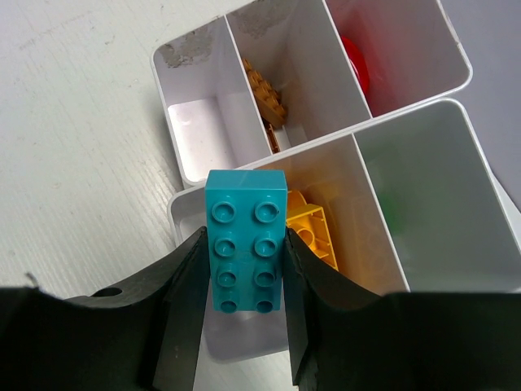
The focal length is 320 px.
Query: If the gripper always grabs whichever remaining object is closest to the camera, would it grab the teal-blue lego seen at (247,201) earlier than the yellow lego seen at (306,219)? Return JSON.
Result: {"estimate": "yes"}
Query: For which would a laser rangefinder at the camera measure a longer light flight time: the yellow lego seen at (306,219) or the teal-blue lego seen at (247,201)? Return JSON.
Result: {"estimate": "the yellow lego"}
